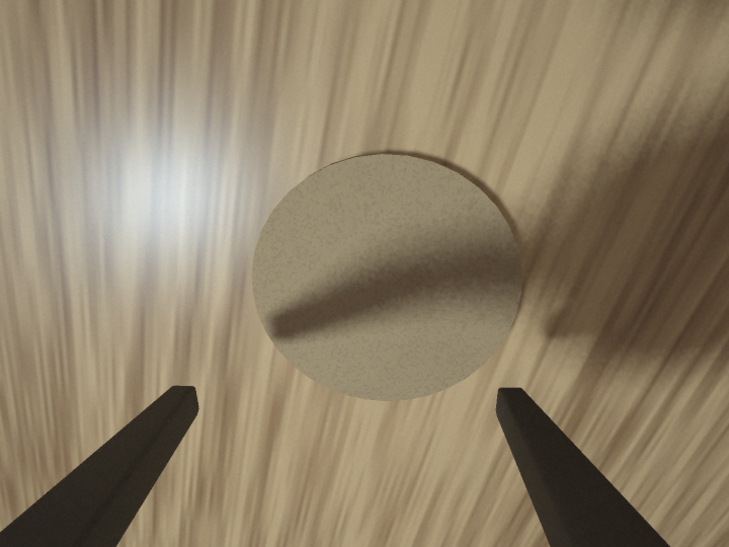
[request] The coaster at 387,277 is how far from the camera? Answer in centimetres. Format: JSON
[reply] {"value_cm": 14.4}
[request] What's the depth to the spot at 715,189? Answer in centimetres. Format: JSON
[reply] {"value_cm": 13.0}
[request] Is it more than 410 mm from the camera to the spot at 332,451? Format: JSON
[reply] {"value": false}
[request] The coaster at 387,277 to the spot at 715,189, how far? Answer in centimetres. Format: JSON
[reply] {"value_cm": 10.8}
